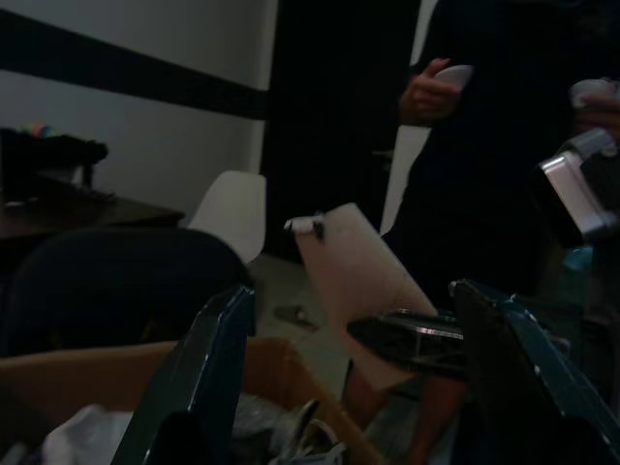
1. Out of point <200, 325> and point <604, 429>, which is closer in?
point <604, 429>
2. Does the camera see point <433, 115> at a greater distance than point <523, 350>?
yes
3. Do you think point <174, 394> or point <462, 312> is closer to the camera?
point <174, 394>
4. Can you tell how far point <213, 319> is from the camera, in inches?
around 3.4 inches
